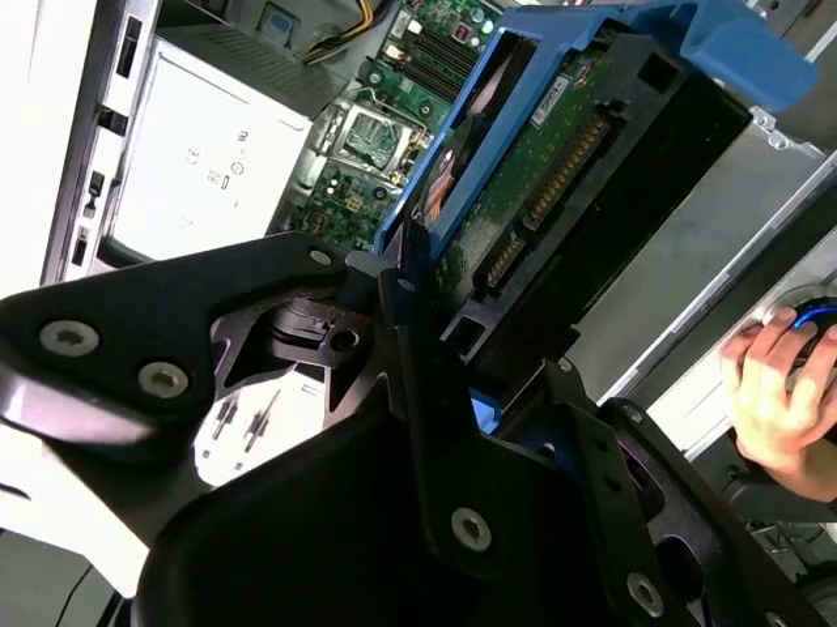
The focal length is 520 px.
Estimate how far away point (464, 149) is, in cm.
17.4
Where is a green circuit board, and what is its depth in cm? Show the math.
Location: (565, 101)
Edge pixels: (436, 299), (599, 52)
Size in pixels = sqrt((599 - 436)**2 + (299 - 52)**2) = 296 px
Physical size ~ 6.9 cm
Distance = focal length * physical size / size in pixels = 520 * 6.9 / 296 = 12.1 cm
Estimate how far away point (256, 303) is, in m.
0.093
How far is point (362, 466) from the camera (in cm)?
7.5
